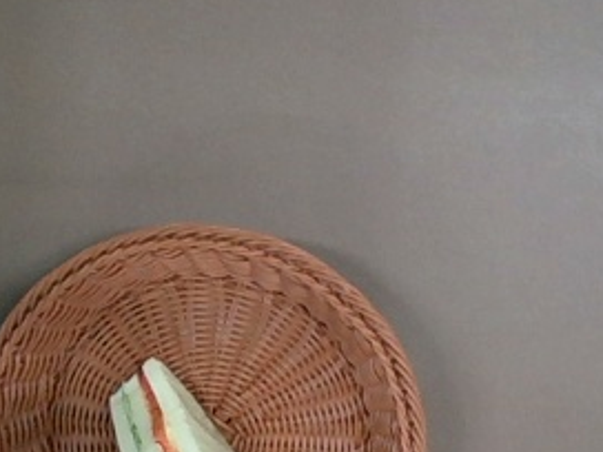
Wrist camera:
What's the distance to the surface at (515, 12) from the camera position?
0.579 m
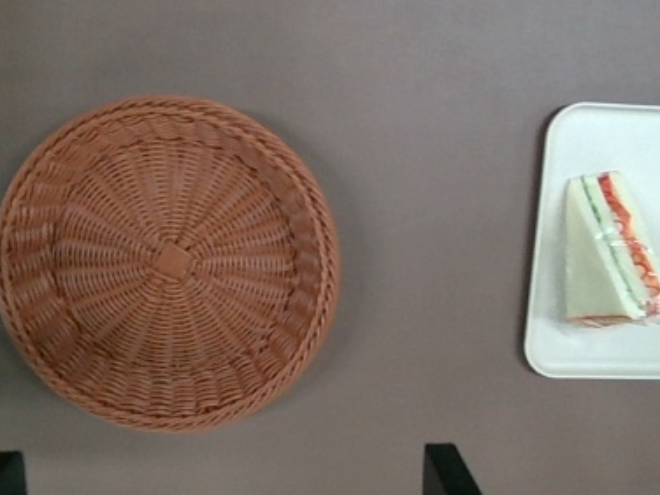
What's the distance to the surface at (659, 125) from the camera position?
0.637 m
